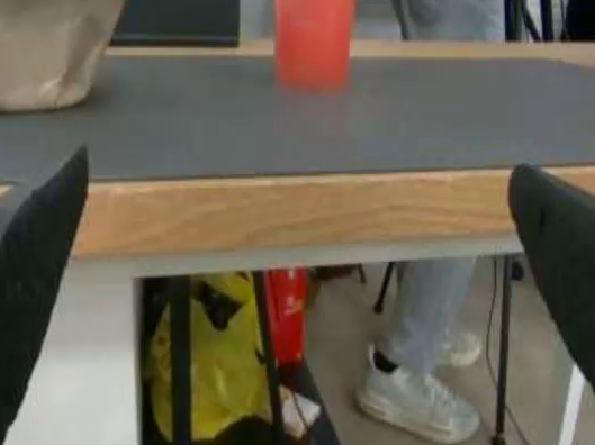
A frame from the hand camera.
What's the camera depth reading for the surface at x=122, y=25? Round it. roughly 66 cm
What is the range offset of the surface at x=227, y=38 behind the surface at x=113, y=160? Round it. roughly 47 cm
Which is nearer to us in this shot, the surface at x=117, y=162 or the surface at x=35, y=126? the surface at x=117, y=162
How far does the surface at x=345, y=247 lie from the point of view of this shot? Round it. roughly 25 cm
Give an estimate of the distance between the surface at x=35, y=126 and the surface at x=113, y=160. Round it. roughly 8 cm
